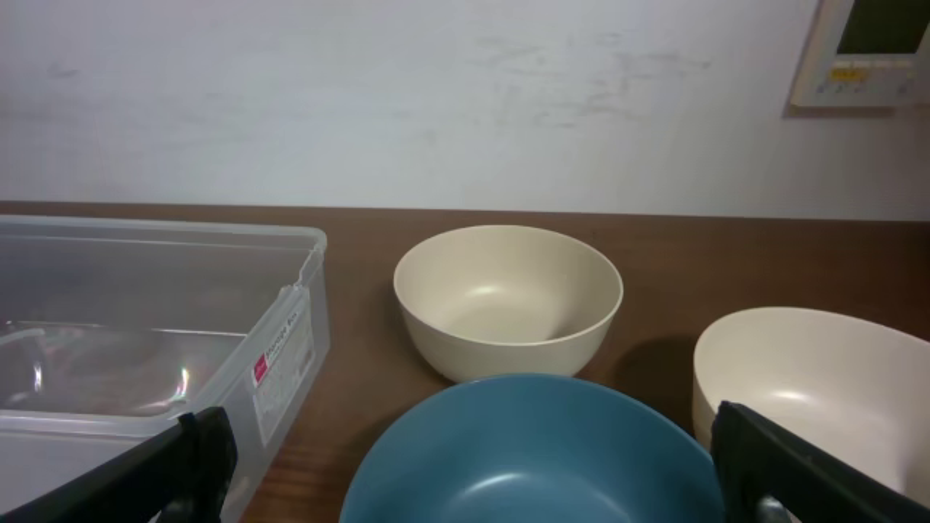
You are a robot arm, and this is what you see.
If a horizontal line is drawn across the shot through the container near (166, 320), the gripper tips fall below it.
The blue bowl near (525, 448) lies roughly 19 cm from the fingertips.
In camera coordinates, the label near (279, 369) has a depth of 28 cm.
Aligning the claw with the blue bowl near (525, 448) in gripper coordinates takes 4 cm right and 13 cm down.
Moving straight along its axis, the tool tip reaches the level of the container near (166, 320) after 27 cm.
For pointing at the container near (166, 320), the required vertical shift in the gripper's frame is down.
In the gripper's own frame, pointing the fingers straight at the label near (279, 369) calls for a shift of 11 cm left and 11 cm down.
